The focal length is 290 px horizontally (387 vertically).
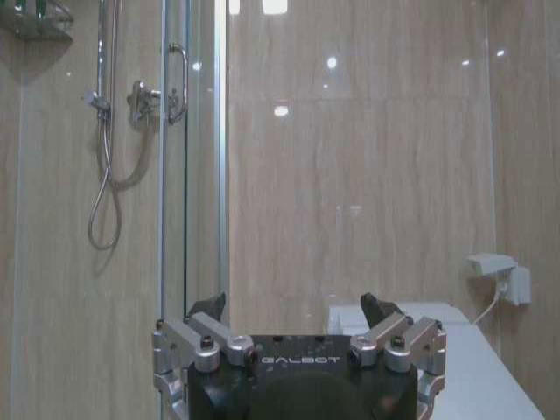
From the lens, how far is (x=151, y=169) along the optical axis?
1118mm

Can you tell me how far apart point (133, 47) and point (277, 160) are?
677 mm

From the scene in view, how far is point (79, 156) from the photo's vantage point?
1133 mm

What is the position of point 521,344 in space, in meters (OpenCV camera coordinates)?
(0.893, 0.358, 1.048)

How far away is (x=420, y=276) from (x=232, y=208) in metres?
0.78

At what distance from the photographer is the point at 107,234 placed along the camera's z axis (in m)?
1.12

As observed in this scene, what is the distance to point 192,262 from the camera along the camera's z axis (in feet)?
2.49

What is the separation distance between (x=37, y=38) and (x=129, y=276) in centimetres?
80.3

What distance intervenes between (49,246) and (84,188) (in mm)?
215

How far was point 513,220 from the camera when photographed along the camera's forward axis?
42.36 inches

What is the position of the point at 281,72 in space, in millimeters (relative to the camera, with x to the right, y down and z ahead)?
(3, -429, 1142)

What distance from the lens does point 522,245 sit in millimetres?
1040

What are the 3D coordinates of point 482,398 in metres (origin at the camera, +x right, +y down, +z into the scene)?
(0.497, 0.337, 0.695)

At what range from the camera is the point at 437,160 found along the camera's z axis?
1140mm

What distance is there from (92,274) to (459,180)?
1482 mm

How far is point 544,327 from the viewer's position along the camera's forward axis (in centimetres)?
95.5

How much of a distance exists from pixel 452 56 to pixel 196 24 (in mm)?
1027

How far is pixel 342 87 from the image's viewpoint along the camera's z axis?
113.8 cm
